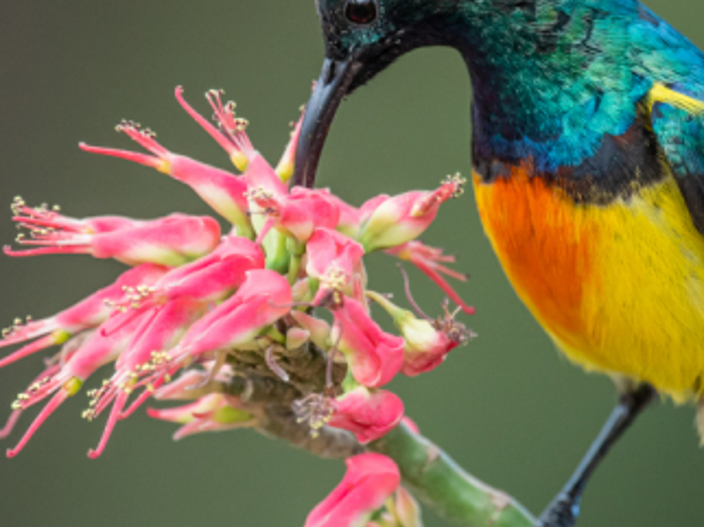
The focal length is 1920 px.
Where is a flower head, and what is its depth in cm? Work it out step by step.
Pixel: (235, 313)
Edge pixels: (12, 252), (458, 344)
Apparent size = sqrt((458 - 12)^2 + (344 - 252)^2) = 455 px
Physical size: about 5.4 cm
Depth = focal length * physical size / apparent size = 1920 * 5.4 / 455 = 22.8 cm
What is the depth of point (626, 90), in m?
0.277
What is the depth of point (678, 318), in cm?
28.5
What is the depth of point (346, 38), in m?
0.259
